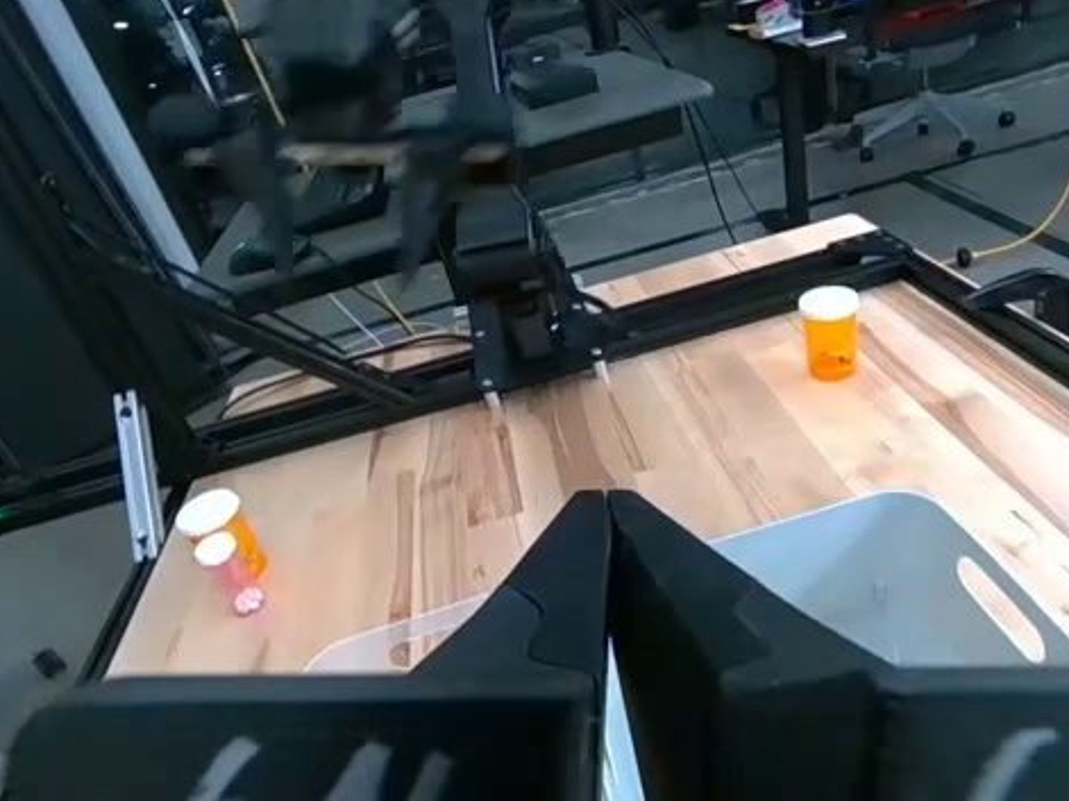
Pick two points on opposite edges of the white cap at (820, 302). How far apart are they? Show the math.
True span ≈ 4.5 cm
Edges: (800, 302), (859, 302)
Span in pixels = 859 − 800 = 59 px
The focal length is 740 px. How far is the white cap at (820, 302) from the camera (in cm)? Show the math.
Distance from the camera = focal length × true span / span in pixels = 740 × 4.5 / 59 = 56.4 cm
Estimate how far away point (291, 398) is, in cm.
79.8
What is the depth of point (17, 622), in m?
2.02
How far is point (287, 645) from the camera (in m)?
0.50
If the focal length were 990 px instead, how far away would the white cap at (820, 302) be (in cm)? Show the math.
Distance from the camera = focal length × true span / span in pixels = 990 × 4.5 / 59 = 75.5 cm
